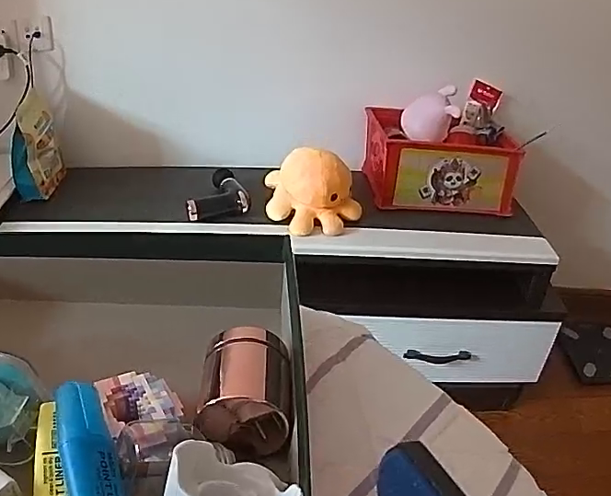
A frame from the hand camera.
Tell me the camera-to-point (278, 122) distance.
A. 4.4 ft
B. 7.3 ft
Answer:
A
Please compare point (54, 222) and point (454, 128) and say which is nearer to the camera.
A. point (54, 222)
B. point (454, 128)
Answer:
A
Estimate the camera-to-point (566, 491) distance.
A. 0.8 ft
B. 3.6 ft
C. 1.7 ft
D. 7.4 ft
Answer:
B
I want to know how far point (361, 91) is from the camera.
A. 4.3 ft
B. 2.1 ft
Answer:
A
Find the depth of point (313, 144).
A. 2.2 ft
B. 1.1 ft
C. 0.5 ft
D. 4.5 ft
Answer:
D
